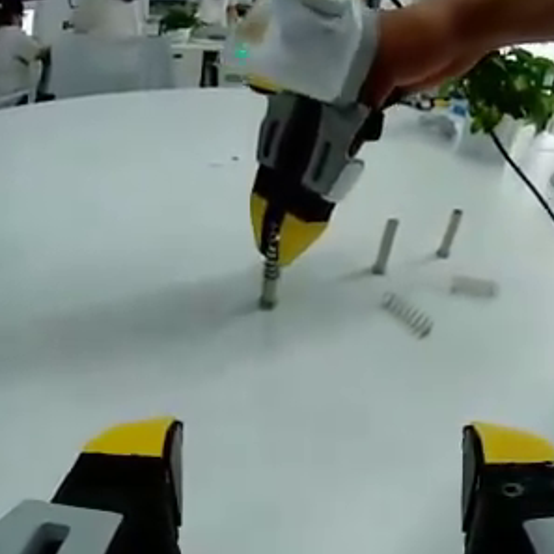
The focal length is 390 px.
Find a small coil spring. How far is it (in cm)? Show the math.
Position in the image: (411, 318)
Edges: (384, 296), (430, 331)
Size in the image = √((430 - 384)² + (331 - 296)²) = 58 px
Real size ≈ 5.4 cm
Depth = focal length · real size / size in the image = 390 · 5.4 / 58 = 36.3 cm
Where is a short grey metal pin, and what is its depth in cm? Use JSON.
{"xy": [390, 224], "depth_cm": 37.5}
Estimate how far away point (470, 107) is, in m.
0.859
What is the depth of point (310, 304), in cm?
33.9
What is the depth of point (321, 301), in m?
0.346
